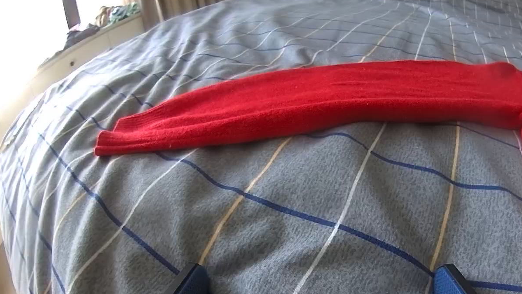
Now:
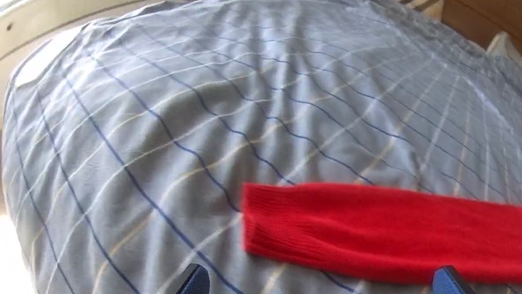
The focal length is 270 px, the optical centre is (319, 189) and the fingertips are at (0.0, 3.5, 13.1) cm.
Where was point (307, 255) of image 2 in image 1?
[148, 139]
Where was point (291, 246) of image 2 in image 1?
[135, 138]
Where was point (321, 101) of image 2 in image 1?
[209, 50]
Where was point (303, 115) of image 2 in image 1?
[189, 64]
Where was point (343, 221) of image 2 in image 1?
[199, 111]
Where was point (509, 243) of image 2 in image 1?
[455, 89]
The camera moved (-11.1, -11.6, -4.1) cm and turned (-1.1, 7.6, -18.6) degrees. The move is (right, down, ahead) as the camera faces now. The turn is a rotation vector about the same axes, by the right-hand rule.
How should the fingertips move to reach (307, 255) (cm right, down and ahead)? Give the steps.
In image 1: (148, 139)
Lens distortion: too large to triangulate
Depth ≈ 17.3 cm
Right of the camera = (x - centre x) × depth / focal length = (307 - 319) × 17.3 / 270 = -0.8 cm
Down from the camera = (y - centre y) × depth / focal length = (255 - 189) × 17.3 / 270 = 4.2 cm
From the fingertips = (right, down, depth) - fingertips = (-0.8, 4.2, 17.3) - (0.0, 3.5, 13.1) = (-0.8, 0.7, 4.2) cm
Would the fingertips close on that exact spot? no
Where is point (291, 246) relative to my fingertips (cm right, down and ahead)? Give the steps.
In image 1: (135, 138)
Lens distortion: too large to triangulate
Depth ≈ 17.2 cm
Right of the camera = (x - centre x) × depth / focal length = (291 - 319) × 17.2 / 270 = -1.8 cm
Down from the camera = (y - centre y) × depth / focal length = (246 - 189) × 17.2 / 270 = 3.6 cm
From the fingertips = (right, down, depth) - fingertips = (-1.8, 3.6, 17.2) - (0.0, 3.5, 13.1) = (-1.8, 0.1, 4.1) cm
Would the fingertips close on that exact spot? no
